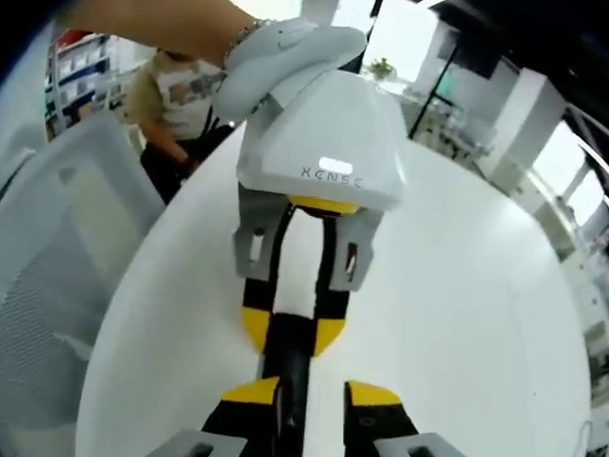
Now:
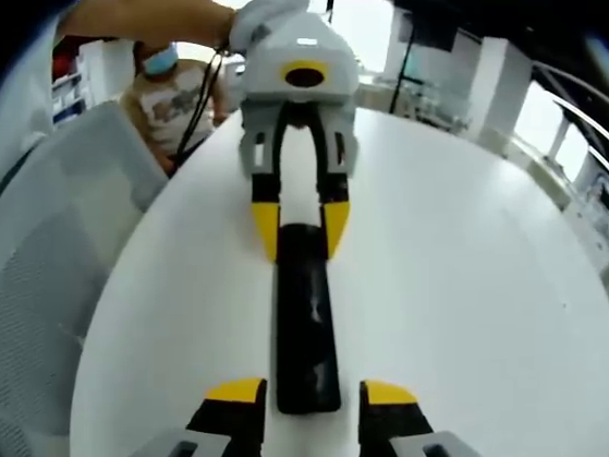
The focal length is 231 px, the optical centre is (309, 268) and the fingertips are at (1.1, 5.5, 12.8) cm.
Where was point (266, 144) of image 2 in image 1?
[266, 238]
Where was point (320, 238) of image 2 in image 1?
[310, 333]
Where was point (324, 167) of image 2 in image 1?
[327, 278]
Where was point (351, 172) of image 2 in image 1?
[357, 286]
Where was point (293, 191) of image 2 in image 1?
[293, 273]
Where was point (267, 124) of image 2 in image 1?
[271, 217]
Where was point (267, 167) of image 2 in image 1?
[263, 268]
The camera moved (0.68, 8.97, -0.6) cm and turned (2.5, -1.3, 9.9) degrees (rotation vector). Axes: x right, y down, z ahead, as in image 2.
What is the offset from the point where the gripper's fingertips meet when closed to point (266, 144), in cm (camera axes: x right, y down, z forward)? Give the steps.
Same point in image 1: (266, 238)
Lens distortion: too large to triangulate
Depth ≈ 15.5 cm
Right of the camera ≈ -3.3 cm
Down from the camera ≈ -9.4 cm
Offset = (right, down, depth) − fingertips = (-3.3, -9.4, 15.5) − (1.1, 5.5, 12.8) = (-4.4, -14.9, 2.7) cm
Between the fingers? no
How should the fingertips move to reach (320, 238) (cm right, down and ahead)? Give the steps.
Same point in image 1: (310, 333)
Lens distortion: small
Corrected for the turn = (310, 333) rotated by (-2.5, 1.3, -9.9) degrees = (327, 342)
Parallax in y = 342 − 238 = 104 px
Pixels from centre = 342 − 268 = 74 px
Depth = (focal length × move down − pixels from centre × move ahead) ÷ parallax = (231 × 8.97 − 74 × (-0.6)) ÷ 104 = (2072.07 − (-44.4)) ÷ 104 = 2116.47 ÷ 104 = 20.4 cm
Right of the camera = (x − centre x) × depth ÷ focal length = (320 − 309) × 20.4 ÷ 231 = 1.0 cm
Down from the camera = (y − centre y) × depth ÷ focal length = (238 − 268) × 20.4 ÷ 231 = -2.6 cm
Offset = (right, down, depth) − fingertips = (1.0, -2.6, 20.4) − (1.1, 5.5, 12.8) = (-0.1, -8.1, 7.6) cm
Between the fingers? no
